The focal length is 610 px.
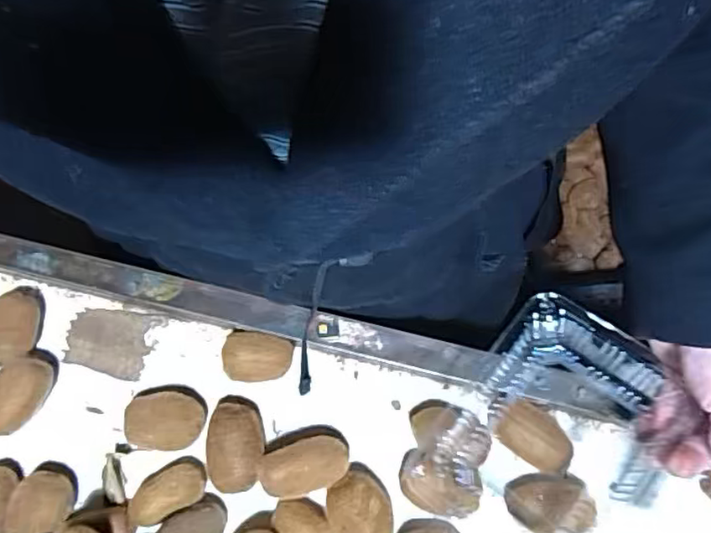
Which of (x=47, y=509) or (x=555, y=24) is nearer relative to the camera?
(x=555, y=24)

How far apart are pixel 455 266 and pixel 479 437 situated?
13.3cm

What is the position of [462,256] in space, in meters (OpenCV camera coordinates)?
(0.085, -0.008, 0.486)

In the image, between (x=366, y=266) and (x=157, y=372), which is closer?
(x=366, y=266)

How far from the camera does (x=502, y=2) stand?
0.584ft

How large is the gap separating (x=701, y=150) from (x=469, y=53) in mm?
236

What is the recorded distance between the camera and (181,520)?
1.505 feet

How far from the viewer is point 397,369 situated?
541 millimetres

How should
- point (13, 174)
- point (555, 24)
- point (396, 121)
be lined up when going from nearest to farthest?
point (555, 24) < point (396, 121) < point (13, 174)

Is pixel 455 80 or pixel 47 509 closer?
pixel 455 80

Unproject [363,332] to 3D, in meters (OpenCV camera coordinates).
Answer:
(0.007, 0.056, 0.521)

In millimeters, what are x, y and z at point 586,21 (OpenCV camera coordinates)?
(67, -71, 178)

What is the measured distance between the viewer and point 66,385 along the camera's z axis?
0.53 meters

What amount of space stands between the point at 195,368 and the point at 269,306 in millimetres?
88

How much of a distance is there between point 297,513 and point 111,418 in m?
0.18

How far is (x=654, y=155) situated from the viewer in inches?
14.85

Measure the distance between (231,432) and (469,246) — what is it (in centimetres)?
23.9

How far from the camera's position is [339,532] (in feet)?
1.54

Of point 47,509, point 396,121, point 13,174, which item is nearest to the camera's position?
point 396,121

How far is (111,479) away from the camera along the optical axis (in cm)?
49.1

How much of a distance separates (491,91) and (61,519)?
18.38 inches

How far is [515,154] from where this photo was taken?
0.870ft

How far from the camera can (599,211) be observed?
132.3 centimetres
